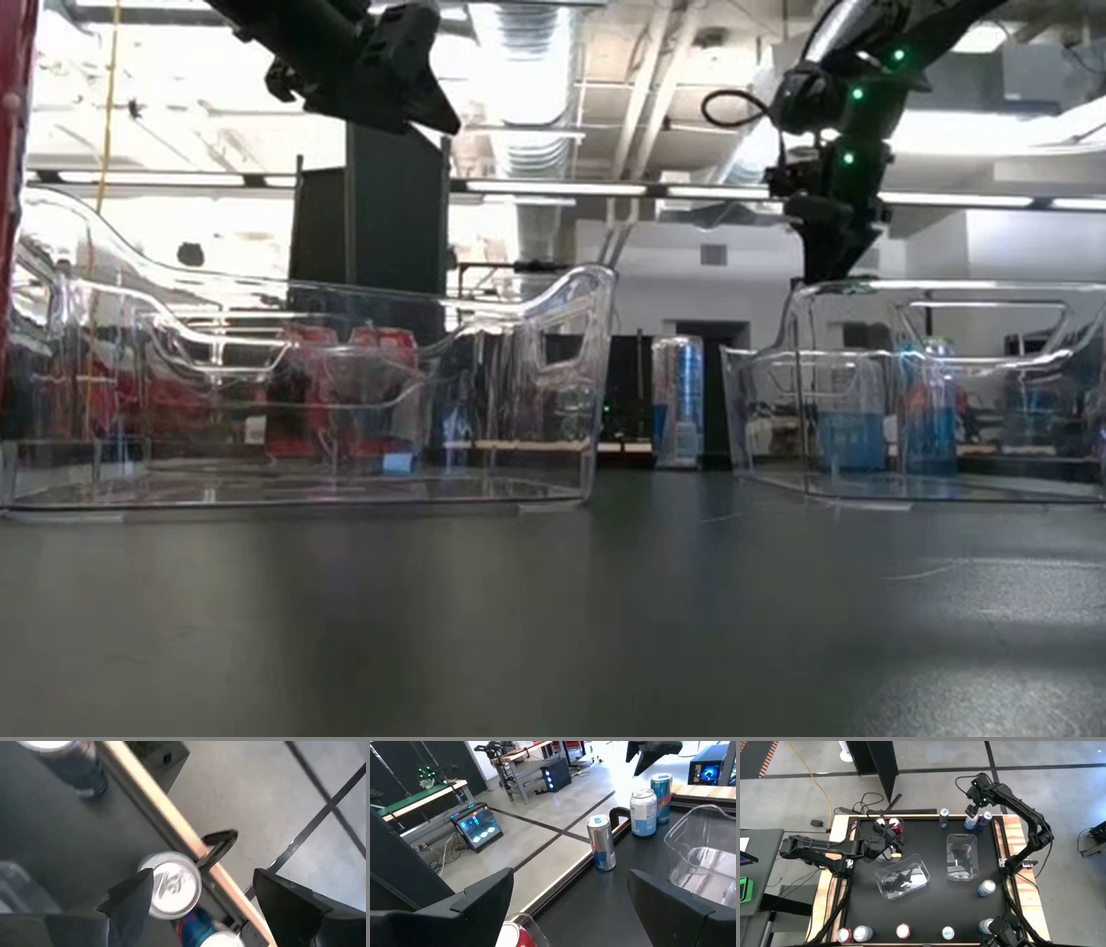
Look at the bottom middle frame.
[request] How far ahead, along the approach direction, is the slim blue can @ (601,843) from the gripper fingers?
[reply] 0.299 m
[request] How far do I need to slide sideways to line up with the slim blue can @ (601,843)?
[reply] 0.093 m to the right
